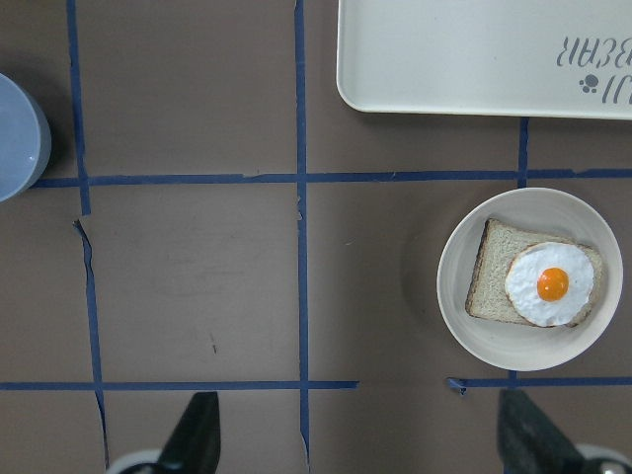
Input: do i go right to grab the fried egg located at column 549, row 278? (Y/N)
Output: Y
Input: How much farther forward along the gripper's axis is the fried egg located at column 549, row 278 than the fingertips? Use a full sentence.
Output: Only counting the approach direction, the fried egg located at column 549, row 278 is forward of the fingertip plane by 32.2 cm.
